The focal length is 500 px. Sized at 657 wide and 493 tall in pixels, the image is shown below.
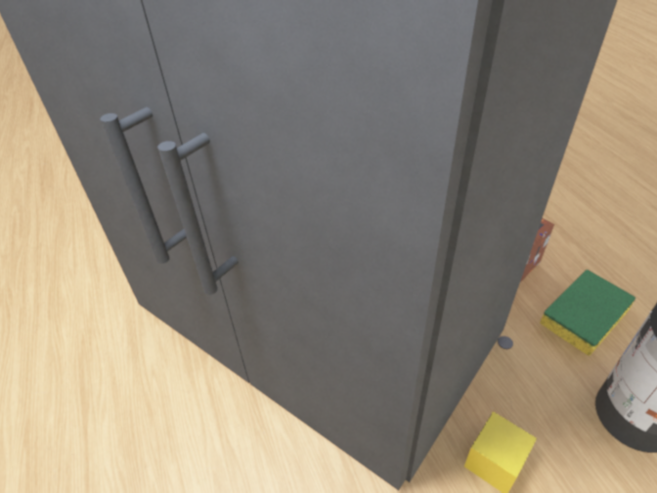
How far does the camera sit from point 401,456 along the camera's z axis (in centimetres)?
45.3

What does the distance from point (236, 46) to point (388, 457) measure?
381mm

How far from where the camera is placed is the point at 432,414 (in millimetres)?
453

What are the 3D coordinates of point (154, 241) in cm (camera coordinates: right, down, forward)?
(-14.3, -0.4, 42.4)

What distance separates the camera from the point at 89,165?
20.02 inches

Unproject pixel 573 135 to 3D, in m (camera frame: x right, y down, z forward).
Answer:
(0.481, -0.218, 0.966)

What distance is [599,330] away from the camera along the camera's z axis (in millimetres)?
608

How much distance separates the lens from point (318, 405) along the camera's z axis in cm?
50.6

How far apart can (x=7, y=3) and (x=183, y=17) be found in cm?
22.4

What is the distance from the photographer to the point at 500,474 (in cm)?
48.6

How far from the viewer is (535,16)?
8.77 inches

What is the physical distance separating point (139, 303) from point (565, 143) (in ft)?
1.832

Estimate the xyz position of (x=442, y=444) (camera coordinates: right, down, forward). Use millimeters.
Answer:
(124, 216, 543)

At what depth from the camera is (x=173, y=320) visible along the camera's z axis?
0.641 m

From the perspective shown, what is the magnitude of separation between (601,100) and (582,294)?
616mm

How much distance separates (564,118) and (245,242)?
0.875 ft

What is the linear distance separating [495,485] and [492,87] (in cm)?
43.7

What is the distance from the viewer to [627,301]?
0.638m
